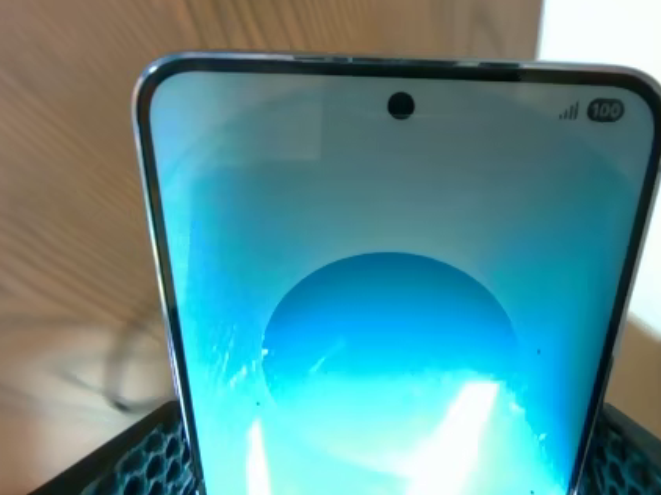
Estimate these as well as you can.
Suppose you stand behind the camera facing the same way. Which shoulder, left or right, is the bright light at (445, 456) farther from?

Left.

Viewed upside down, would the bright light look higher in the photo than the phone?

Yes.

